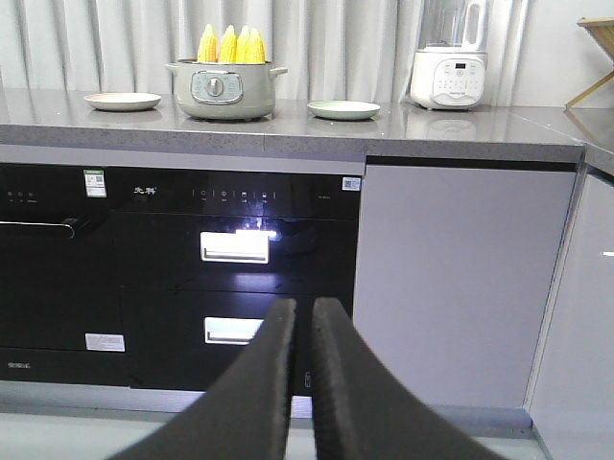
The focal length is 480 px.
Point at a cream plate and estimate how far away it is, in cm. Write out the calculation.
Position in the image: (327, 109)
Edges: (311, 110), (378, 110)
Apparent size = 378 - 311 = 67 px
Real size ≈ 17.3 cm
Depth = focal length × real size / apparent size = 480 × 17.3 / 67 = 123.9 cm
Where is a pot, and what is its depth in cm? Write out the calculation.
Position in the image: (212, 90)
Edges: (175, 88), (273, 92)
Apparent size = √((273 - 175)² + (92 - 88)²) = 98 px
Real size ≈ 23.8 cm
Depth = focal length × real size / apparent size = 480 × 23.8 / 98 = 116.6 cm
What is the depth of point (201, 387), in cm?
131.0
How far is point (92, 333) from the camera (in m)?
1.253
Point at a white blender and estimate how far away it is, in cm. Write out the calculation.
Position in the image: (448, 74)
Edges: (418, 49), (487, 57)
Apparent size = √((487 - 418)² + (57 - 49)²) = 69 px
Real size ≈ 19.6 cm
Depth = focal length × real size / apparent size = 480 × 19.6 / 69 = 136.3 cm
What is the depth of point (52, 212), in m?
1.132
